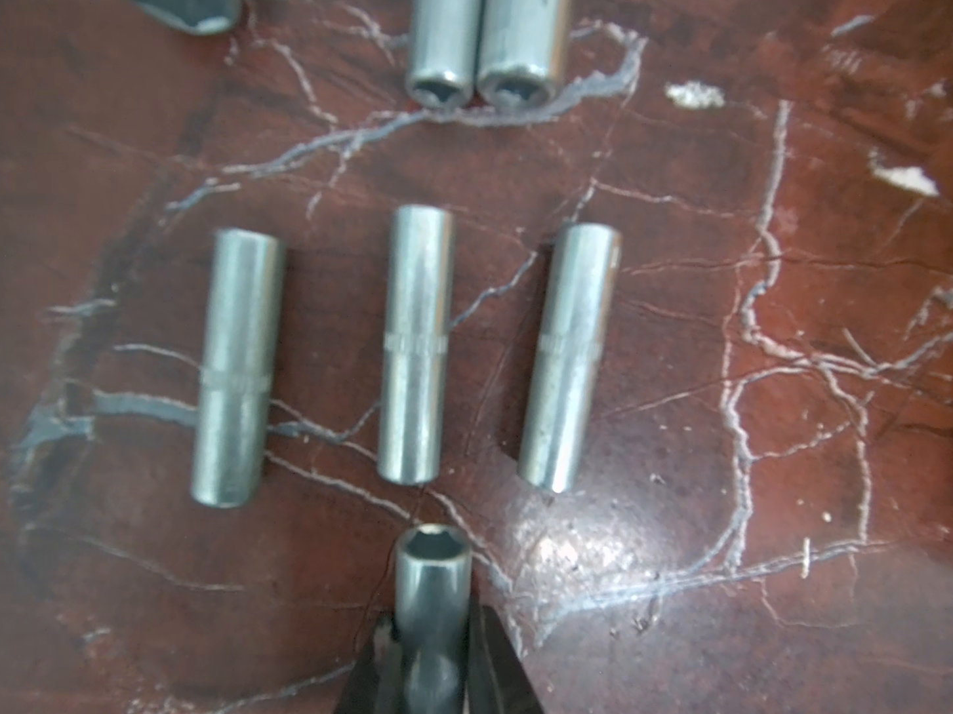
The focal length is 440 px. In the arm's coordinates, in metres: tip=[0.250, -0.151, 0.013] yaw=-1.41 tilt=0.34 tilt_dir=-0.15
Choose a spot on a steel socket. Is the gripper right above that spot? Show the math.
Steel socket: at (430, 575)
Spot straight below the gripper: (435, 624)
Error right in the picture ≈ -0.002 m
Error up in the picture ≈ 0.018 m
Picture right, in the arm's axes = (cos(yaw), sin(yaw)) = (cos(-1.41), sin(-1.41)) = (0.160, -0.987)
Picture up, in the arm's axes = (-sin(yaw), cos(yaw)) = (0.987, 0.160)
Move = error right × picture right + error up × picture up = -0.002 × (0.160, -0.987) + 0.018 × (0.987, 0.160) = (0.017, 0.005) m
Target = tip + move = (0.250, -0.151) + (0.017, 0.005) = (0.267, -0.146) m
Distance to move = √(0.017² + 0.005²) = 0.018 m
Lined up (within 0.02 m)? 0.018 < 0.02, so yes
